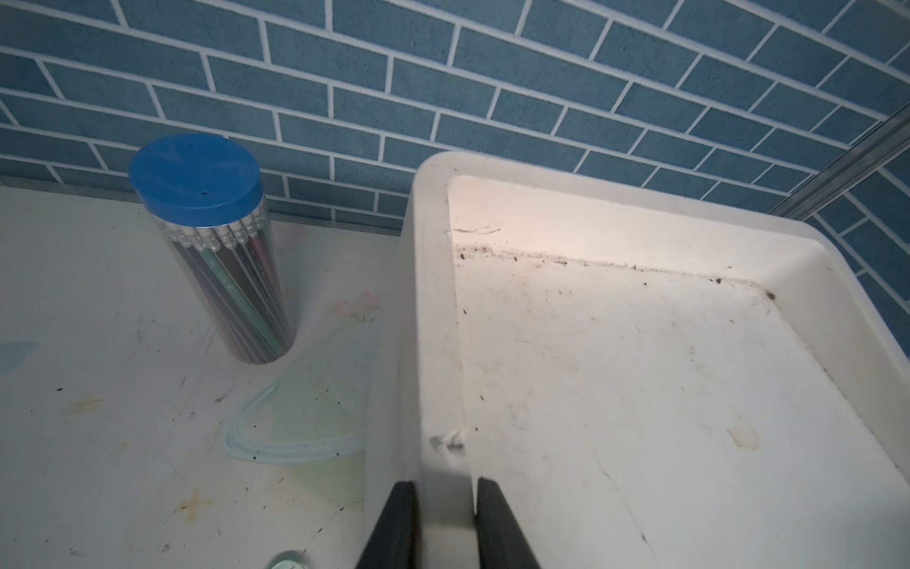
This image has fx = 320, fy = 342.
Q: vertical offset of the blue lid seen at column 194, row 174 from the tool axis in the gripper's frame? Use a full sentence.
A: From the hand camera's perspective, the blue lid seen at column 194, row 174 is offset from the gripper centerline by 6.7 centimetres up.
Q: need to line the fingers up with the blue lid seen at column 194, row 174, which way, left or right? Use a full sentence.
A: To line up with the blue lid seen at column 194, row 174, the gripper must shift left.
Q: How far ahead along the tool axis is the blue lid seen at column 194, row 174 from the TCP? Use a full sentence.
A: Only counting the approach direction, the blue lid seen at column 194, row 174 is forward of the fingertip plane by 14.6 centimetres.
